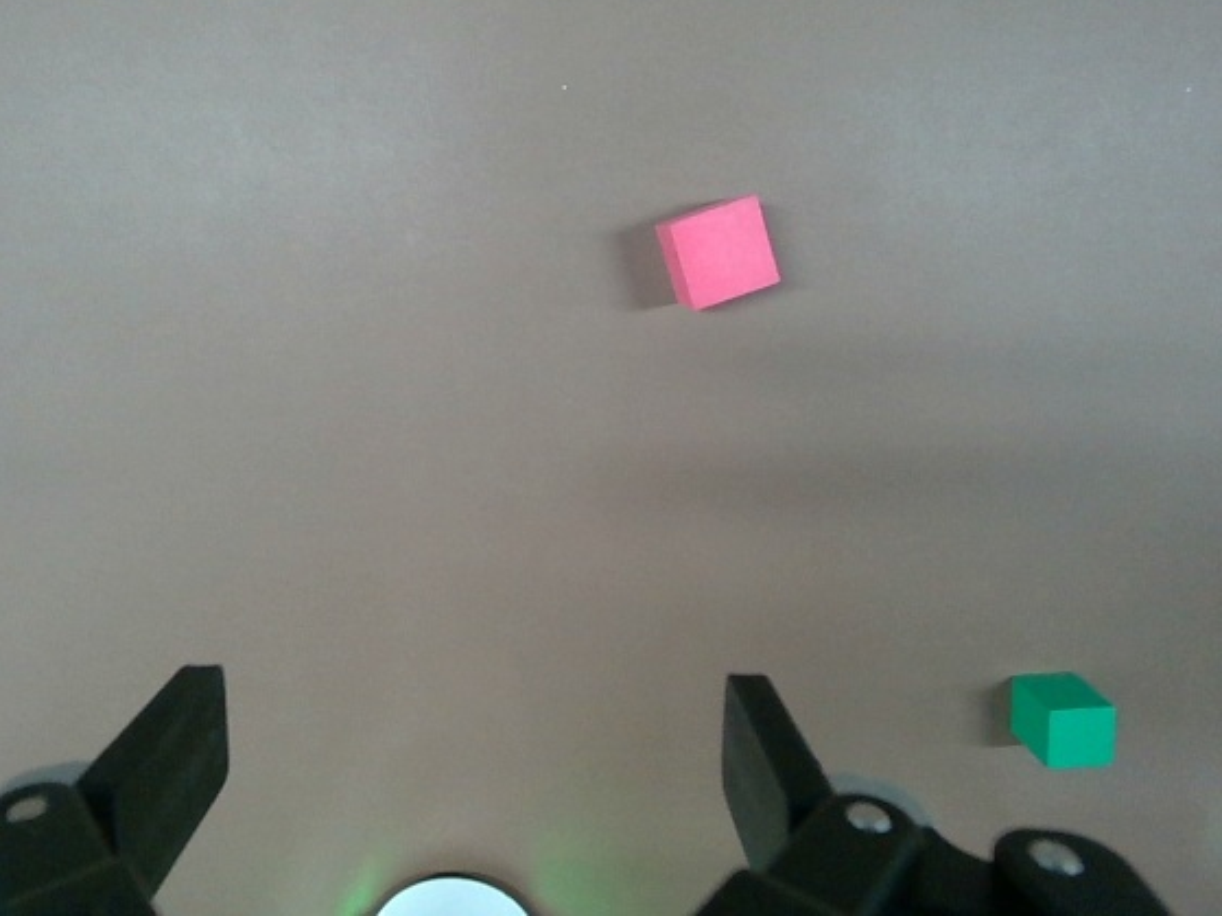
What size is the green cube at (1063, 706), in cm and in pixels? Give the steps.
Physical span ≈ 7.0 cm
Edge pixels: (1063, 674), (1063, 768)
Span in the image = 768 - 674 = 94 px
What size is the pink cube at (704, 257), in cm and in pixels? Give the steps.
Physical span ≈ 6.6 cm
Edge pixels: (670, 269), (767, 237)
Span in the image = √((767 - 670)² + (269 - 237)²) = 102 px
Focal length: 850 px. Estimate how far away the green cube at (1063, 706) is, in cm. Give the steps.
Distance = focal length × physical span / span in the image = 850 × 7.0 / 94 = 63.3 cm
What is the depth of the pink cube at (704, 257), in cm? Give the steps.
Distance = focal length × physical span / span in the image = 850 × 6.6 / 102 = 55.0 cm
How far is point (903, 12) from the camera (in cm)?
57.4
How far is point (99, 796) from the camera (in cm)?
11.5
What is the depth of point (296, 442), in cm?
63.6
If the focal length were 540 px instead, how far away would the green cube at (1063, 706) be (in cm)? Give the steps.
Distance = focal length × physical span / span in the image = 540 × 7.0 / 94 = 40.2 cm
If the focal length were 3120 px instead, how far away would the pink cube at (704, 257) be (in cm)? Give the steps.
Distance = focal length × physical span / span in the image = 3120 × 6.6 / 102 = 201.9 cm
